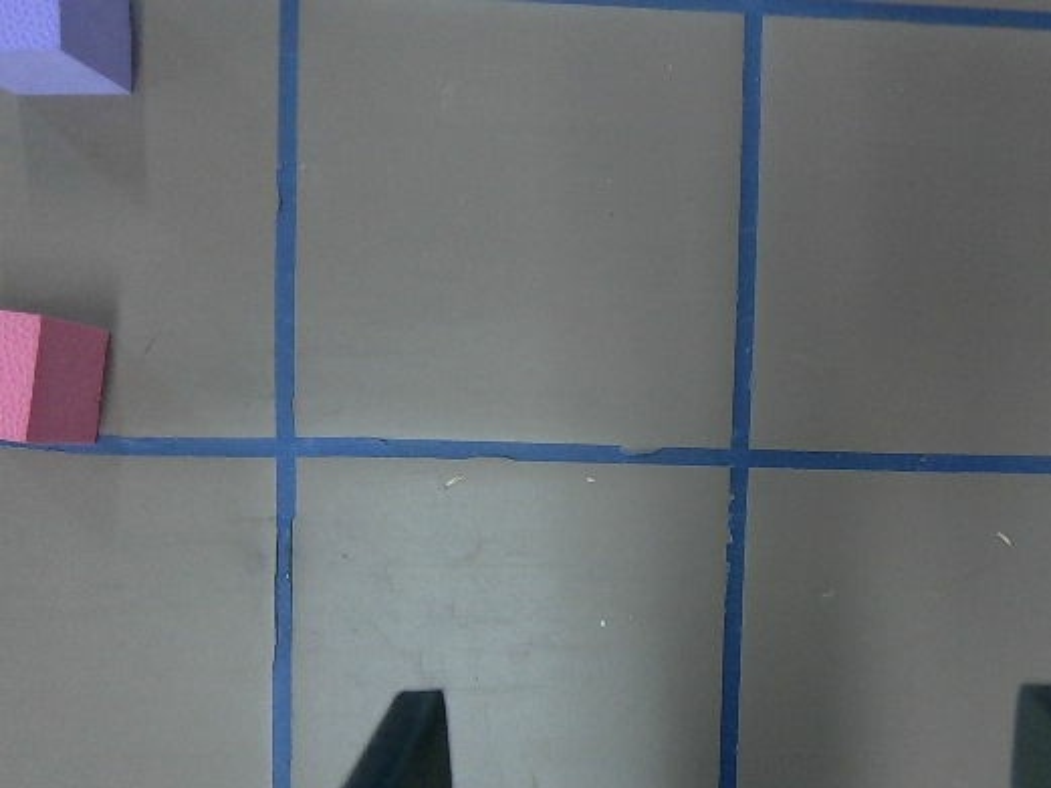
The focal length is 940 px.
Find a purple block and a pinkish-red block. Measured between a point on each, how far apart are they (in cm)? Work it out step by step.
Purple block: pixel (61, 45), depth ~ 42.5 cm
Pinkish-red block: pixel (51, 357), depth ~ 44.2 cm
Offset in the image plane ~ 14.1 cm
Depth offset = 44.2 - 42.5 = 1.7 cm
Distance = sqrt(offset in the image plane**2 + depth offset**2) = sqrt(14.1**2 + 1.7**2) = 14.2 cm
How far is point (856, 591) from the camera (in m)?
0.516
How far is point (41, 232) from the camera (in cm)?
48.2
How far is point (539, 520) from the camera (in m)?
0.505
